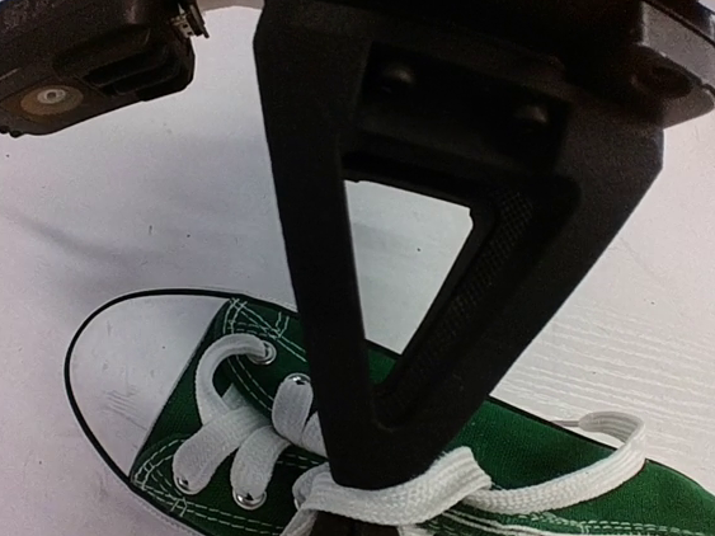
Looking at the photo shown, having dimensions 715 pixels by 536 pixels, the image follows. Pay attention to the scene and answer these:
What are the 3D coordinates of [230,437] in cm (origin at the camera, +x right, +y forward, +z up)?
(-3.5, 10.8, -4.6)

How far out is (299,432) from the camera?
0.353ft

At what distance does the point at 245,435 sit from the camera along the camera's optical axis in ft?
0.360

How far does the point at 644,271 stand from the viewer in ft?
0.626

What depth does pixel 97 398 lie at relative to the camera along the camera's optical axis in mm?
119

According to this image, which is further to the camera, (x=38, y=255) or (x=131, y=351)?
(x=38, y=255)

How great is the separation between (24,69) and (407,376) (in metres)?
0.096

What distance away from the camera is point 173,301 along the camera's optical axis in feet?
0.475

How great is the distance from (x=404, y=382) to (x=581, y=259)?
0.121ft

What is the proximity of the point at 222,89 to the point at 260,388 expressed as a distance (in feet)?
0.757

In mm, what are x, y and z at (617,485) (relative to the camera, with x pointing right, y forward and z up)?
(77, 101, -65)

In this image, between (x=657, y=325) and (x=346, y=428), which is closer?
(x=346, y=428)

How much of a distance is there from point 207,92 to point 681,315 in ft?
1.061

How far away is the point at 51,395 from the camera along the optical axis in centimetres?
16.0

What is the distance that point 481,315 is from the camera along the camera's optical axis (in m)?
0.068

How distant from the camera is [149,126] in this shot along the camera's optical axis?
0.258 meters
